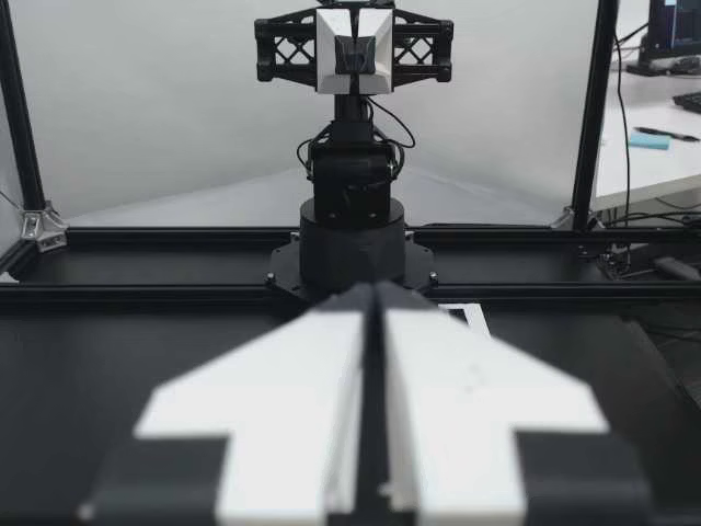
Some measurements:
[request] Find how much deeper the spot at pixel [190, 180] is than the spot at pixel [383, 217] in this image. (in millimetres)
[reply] Roughly 269 mm.
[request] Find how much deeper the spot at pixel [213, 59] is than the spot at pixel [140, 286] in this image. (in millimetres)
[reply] Roughly 151 mm.
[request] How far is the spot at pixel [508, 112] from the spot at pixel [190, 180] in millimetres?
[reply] About 451 mm apart.
